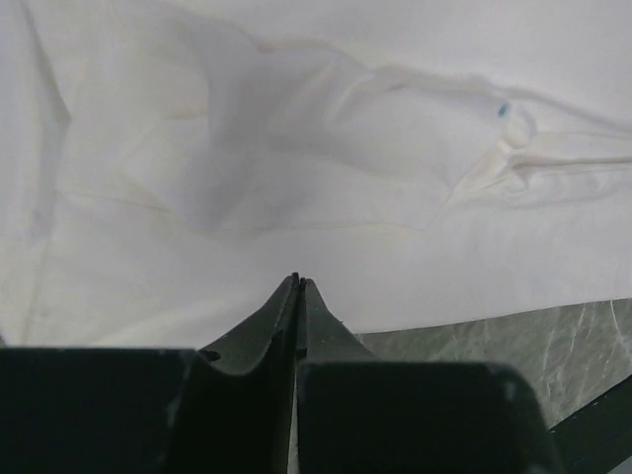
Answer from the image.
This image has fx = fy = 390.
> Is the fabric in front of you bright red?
No, the fabric is white.
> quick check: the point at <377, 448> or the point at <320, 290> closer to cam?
Of the point at <377, 448> and the point at <320, 290>, nearest the camera position is the point at <377, 448>.
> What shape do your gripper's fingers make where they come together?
A pointed, triangular tip
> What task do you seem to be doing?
You seem to be handling a rumpled piece of fabric, perhaps to flatten or fold it.
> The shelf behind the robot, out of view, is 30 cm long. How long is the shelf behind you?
30 cm
